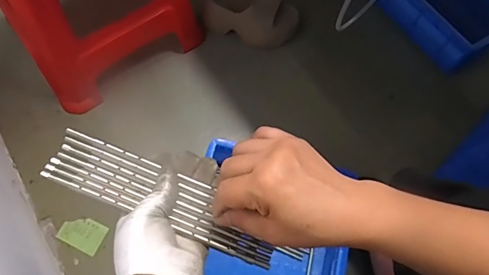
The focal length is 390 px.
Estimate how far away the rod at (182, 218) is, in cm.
34.6
